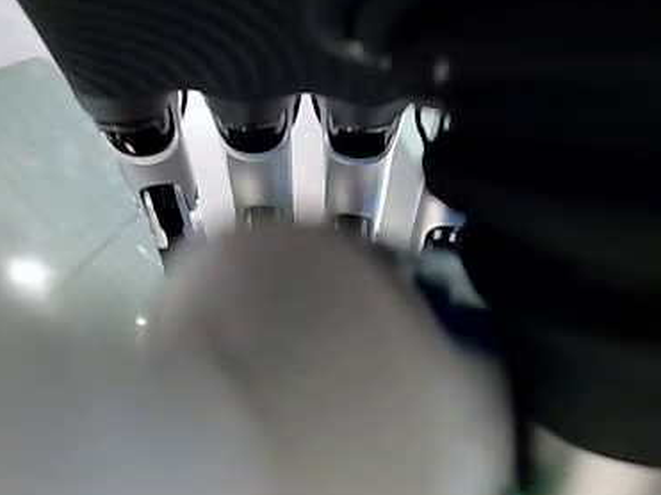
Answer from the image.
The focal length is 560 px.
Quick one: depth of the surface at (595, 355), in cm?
7.0
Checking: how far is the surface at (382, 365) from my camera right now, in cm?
9.8
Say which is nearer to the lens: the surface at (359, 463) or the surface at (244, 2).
surface at (244, 2)
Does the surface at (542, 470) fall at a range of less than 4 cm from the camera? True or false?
False
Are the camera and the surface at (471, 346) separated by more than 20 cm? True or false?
False
